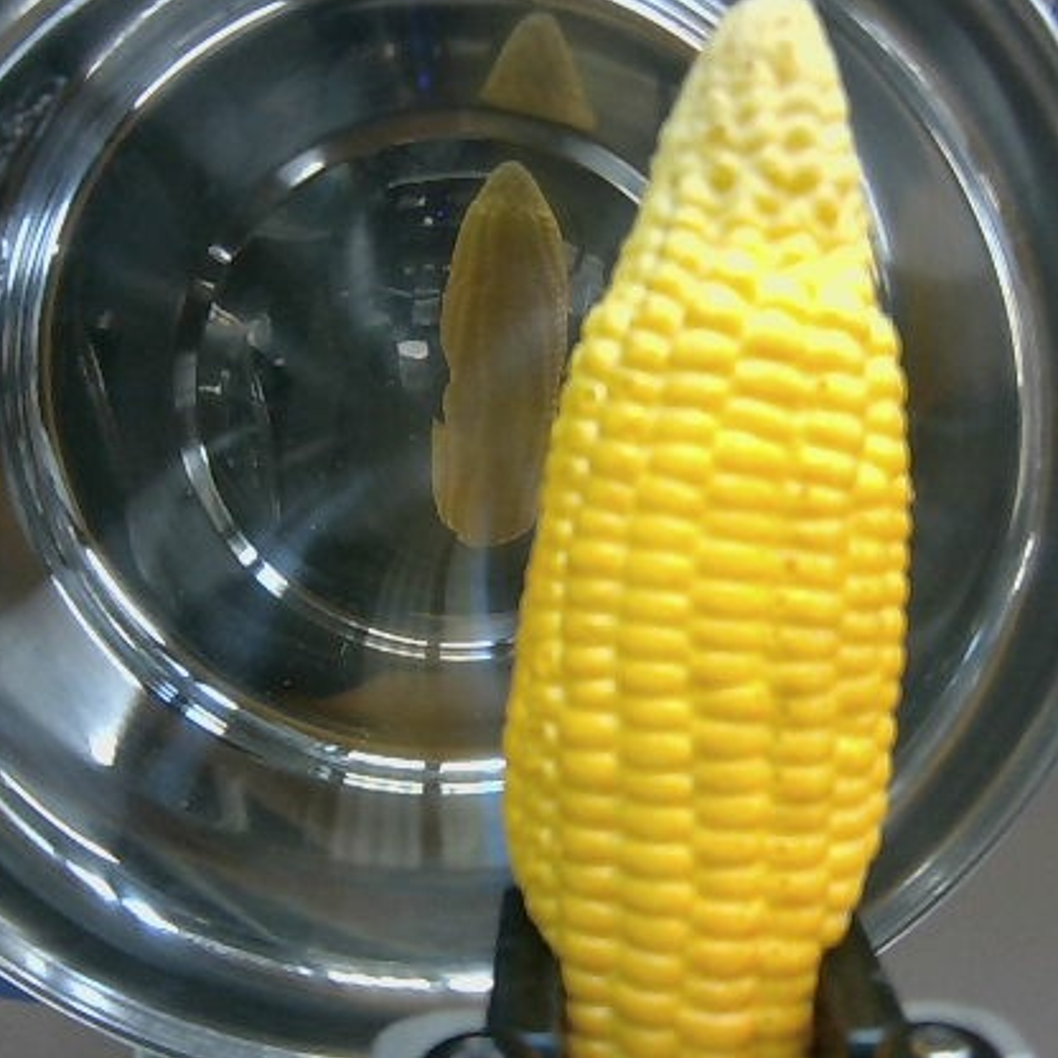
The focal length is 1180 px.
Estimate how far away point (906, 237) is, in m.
0.223
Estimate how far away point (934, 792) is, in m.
0.237
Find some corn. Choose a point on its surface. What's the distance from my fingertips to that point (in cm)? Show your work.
Where the fingertips would meet: pixel (669, 955), depth ≈ 16.0 cm
Corn: pixel (705, 693), depth ≈ 12.5 cm
Ahead = object depth - fingertip depth = 12.5 - 16.0 = -3.5 cm
Right of the fingertips ≈ 0.1 cm
Down from the fingertips ≈ -4.1 cm
Straight-line distance = √(ahead² + right² + down²) = √((-3.5)² + 0.1² + (-4.1)²) = 5.4 cm
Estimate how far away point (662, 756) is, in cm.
12.5
